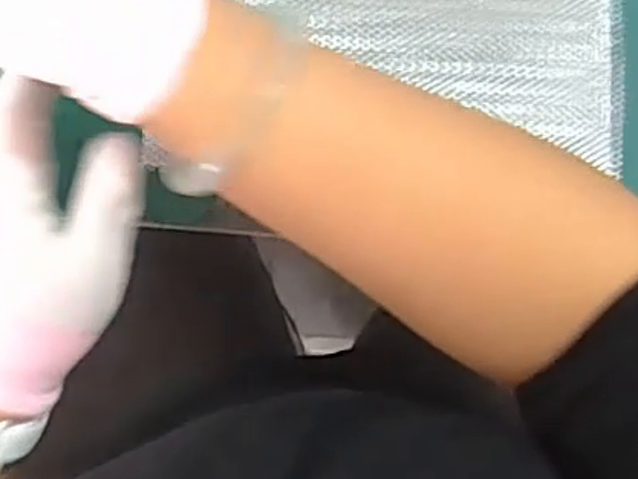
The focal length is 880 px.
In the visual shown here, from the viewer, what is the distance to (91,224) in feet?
1.187

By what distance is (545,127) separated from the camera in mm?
482

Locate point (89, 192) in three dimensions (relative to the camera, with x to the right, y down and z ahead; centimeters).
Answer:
(-9.5, -2.1, 35.8)

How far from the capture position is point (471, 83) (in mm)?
481

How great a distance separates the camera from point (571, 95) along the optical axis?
1.564ft

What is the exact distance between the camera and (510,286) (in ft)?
1.040

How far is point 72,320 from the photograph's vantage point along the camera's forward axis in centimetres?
37.7

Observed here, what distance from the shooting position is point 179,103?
28.6 centimetres

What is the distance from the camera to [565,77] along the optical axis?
0.476 meters

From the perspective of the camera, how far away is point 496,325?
0.325m

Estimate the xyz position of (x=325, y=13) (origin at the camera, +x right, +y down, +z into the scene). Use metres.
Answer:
(0.003, -0.126, 0.475)
